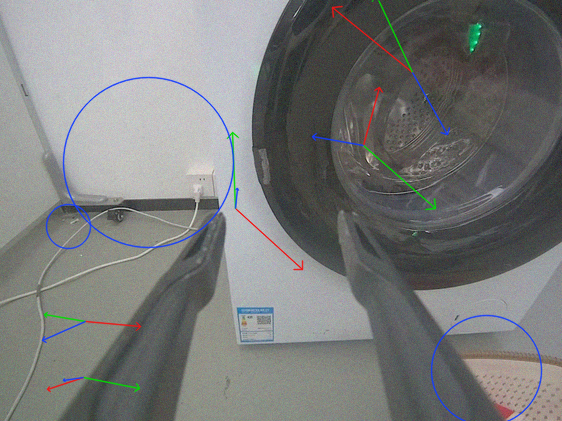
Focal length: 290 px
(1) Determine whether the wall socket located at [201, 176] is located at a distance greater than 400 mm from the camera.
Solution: yes
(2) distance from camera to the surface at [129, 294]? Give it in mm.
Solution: about 799 mm
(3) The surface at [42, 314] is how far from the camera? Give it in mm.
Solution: about 746 mm
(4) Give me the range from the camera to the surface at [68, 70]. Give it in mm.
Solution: about 859 mm
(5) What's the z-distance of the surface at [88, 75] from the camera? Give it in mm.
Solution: about 869 mm
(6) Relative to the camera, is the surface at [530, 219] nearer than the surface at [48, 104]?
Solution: yes
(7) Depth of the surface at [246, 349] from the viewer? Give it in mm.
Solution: about 646 mm
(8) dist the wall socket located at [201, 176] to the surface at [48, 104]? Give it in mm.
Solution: about 536 mm
